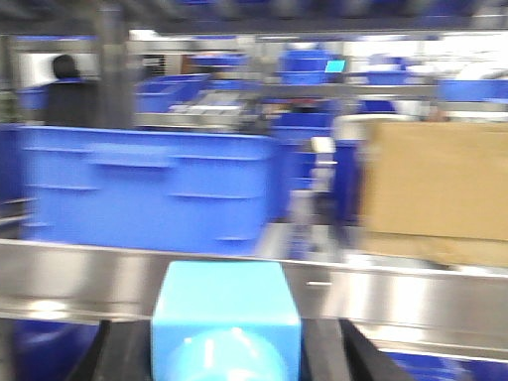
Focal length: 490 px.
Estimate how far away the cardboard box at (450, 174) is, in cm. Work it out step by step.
Actual size ≈ 18.9 cm
Endpoints: (450, 123), (450, 263)
Size in the image = 263 - 123 = 140 px
Depth = focal length · actual size / size in the image = 490 · 18.9 / 140 = 66.2 cm
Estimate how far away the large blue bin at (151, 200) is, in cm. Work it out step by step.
Actual size ≈ 15.2 cm
Endpoints: (149, 248), (154, 132)
Size in the image = √((154 - 149)² + (248 - 132)²) = 116 px
Depth = focal length · actual size / size in the image = 490 · 15.2 / 116 = 64.2 cm
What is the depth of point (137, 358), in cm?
9.6
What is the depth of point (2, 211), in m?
0.75
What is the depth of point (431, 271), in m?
0.59
